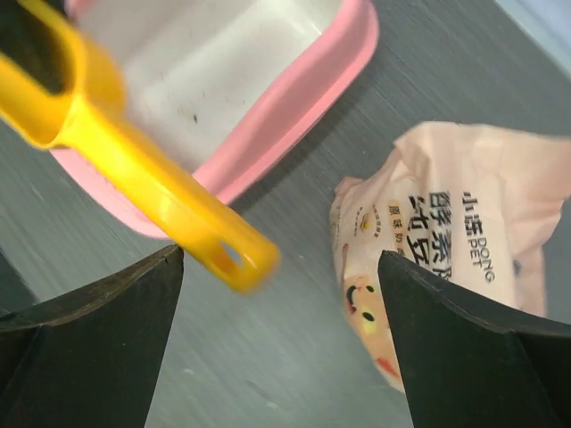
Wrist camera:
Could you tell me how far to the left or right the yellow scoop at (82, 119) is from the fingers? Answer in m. Something like 0.09 metres to the left.
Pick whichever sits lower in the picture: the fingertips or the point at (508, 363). The point at (508, 363) is lower in the picture.
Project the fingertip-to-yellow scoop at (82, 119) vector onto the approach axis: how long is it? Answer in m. I'd say 0.05 metres.
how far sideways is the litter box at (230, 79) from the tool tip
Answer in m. It's 0.07 metres to the left.
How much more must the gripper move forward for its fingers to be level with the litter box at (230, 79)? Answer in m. About 0.34 metres.
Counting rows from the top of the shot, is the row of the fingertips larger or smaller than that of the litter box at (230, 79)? The row number is larger for the fingertips.
